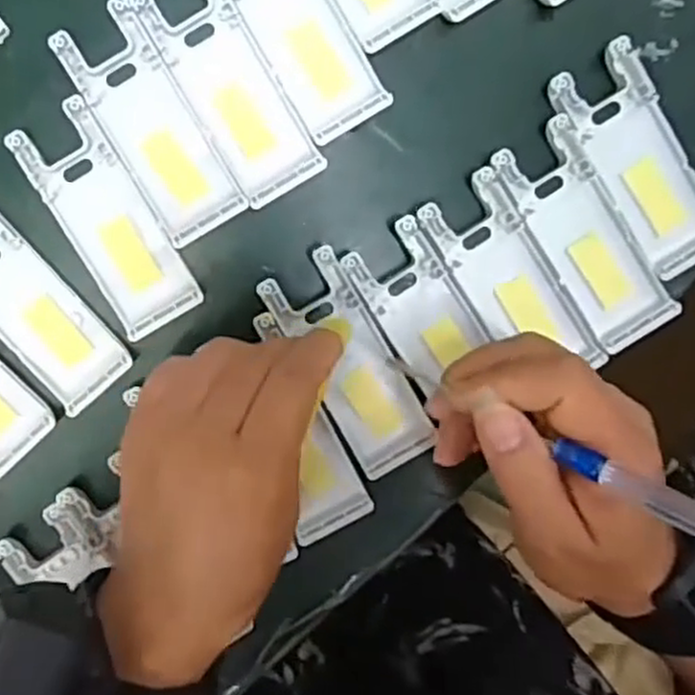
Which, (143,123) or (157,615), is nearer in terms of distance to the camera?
(157,615)

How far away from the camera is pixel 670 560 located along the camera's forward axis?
12.34 inches

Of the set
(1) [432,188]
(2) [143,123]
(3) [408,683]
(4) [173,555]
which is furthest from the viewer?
(3) [408,683]

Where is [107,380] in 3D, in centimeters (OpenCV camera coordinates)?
(-10.9, 1.4, 32.5)

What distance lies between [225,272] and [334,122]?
0.275 feet

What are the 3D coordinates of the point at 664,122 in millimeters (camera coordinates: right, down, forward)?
(142, -103, 347)

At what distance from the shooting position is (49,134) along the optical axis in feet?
0.991

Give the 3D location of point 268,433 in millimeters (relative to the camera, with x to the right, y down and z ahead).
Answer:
(-29, 30, 263)

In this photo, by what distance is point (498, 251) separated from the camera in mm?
352

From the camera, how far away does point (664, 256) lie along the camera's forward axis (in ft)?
1.173

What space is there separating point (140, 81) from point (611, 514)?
0.841 feet

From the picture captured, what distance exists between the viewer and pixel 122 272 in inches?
12.73

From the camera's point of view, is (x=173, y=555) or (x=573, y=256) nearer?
(x=173, y=555)

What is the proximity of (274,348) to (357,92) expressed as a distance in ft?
0.401

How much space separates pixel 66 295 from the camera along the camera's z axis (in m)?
0.322

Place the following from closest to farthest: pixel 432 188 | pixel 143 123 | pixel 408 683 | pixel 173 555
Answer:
pixel 173 555 < pixel 143 123 < pixel 432 188 < pixel 408 683

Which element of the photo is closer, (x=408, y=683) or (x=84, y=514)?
(x=84, y=514)

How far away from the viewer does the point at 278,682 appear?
2.235ft

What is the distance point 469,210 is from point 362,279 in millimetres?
61

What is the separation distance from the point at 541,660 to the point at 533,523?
39.6 centimetres

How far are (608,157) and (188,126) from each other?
0.192 meters

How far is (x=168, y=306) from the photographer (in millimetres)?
326

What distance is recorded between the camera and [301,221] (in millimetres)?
340
